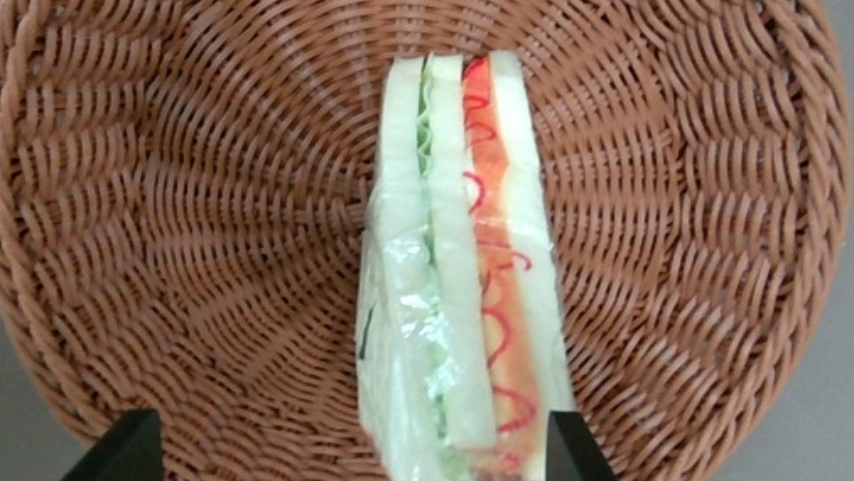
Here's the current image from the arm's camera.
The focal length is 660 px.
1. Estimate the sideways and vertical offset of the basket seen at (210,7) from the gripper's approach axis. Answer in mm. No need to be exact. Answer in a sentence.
Shift 63 mm left and 114 mm up.
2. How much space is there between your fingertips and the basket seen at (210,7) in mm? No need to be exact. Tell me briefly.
Approximately 168 mm.
